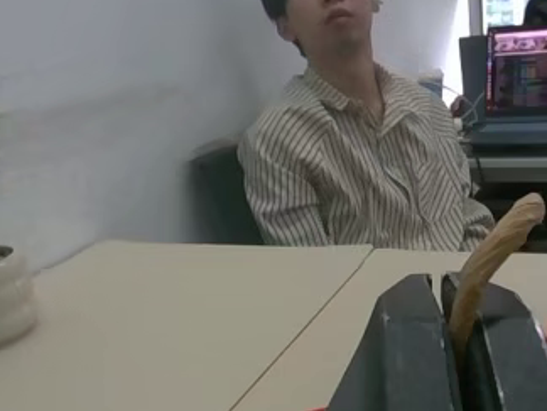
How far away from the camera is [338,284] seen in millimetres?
729

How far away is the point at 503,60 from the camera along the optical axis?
1372 millimetres

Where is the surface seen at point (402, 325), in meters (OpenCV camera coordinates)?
(0.014, 0.013, 0.073)

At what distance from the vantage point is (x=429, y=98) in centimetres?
113.8

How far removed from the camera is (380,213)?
3.470 ft

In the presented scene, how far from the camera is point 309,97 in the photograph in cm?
105.7

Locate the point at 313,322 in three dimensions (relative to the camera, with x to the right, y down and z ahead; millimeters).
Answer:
(39, 114, 645)

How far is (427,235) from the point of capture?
42.32 inches

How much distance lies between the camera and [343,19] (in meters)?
1.03

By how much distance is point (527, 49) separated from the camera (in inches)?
52.70

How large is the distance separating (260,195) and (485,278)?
0.98m

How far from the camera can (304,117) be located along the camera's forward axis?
1046 mm

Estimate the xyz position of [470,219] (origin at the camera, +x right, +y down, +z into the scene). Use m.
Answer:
(0.336, 0.023, 1.115)
